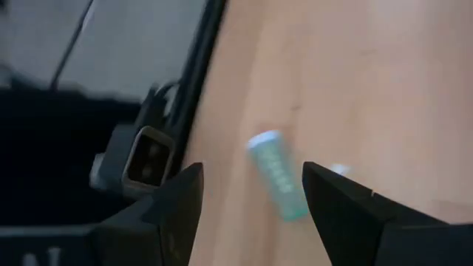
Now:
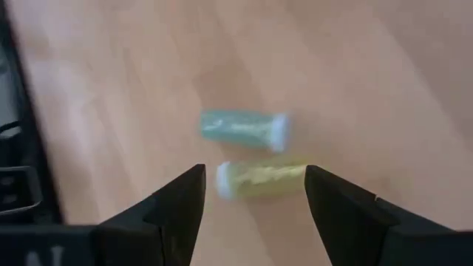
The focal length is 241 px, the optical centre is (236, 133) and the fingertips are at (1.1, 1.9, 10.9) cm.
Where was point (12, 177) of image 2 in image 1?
[157, 147]
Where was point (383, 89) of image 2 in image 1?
out of view
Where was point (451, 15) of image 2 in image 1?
out of view
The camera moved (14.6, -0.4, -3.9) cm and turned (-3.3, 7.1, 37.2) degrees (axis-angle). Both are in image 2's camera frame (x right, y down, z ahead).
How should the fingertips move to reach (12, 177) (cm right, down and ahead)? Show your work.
In image 1: (157, 147)
Lens distortion: small
Without the rotation = (157, 147) rotated by (3.3, -7.1, -37.2) degrees = (147, 191)
Parallax in x = 147 - 12 = 135 px
Pixels from centre = 147 - 236 = -89 px
Depth = (focal length * move right - pixels from centre * move ahead) / parallax = (241 * 14.6 - (-89) * (-3.9)) / 135 = (3518.6 - 347.1) / 135 = 3171.5 / 135 = 23.5 cm
Right of the camera ≈ -22.2 cm
Down from the camera ≈ 4.4 cm
Offset = (right, down, depth) - fingertips = (-22.2, 4.4, 23.5) - (1.1, 1.9, 10.9) = (-23.3, 2.5, 12.6) cm
Would the fingertips close on that exact spot? no
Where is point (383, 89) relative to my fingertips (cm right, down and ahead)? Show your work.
In image 1: out of view, so can't triangulate
Depth by eye ≈ 15.3 cm
Right of the camera ≈ 9.5 cm
Down from the camera ≈ -2.9 cm
Offset = (right, down, depth) - fingertips = (9.5, -2.9, 15.3) - (1.1, 1.9, 10.9) = (8.4, -4.8, 4.4) cm
Would the fingertips close on that exact spot? no
